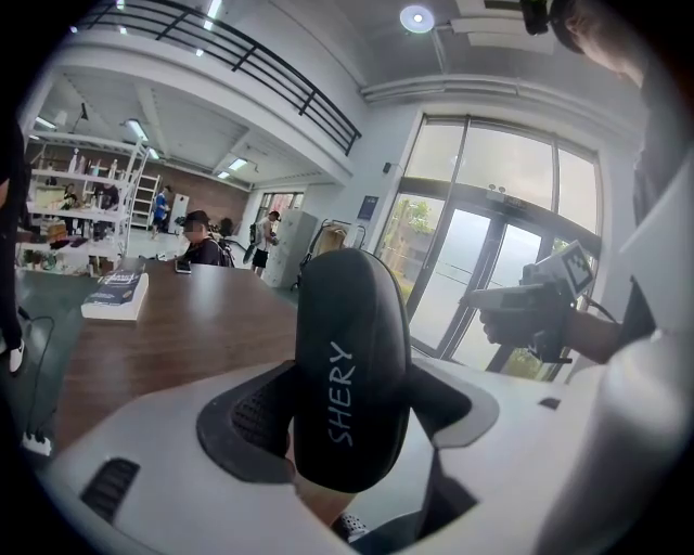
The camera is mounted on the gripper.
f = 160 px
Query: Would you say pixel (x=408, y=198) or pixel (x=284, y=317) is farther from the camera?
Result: pixel (x=408, y=198)
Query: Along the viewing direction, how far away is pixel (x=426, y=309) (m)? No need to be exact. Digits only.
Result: 2.4
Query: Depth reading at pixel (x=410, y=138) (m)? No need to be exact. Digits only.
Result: 2.4
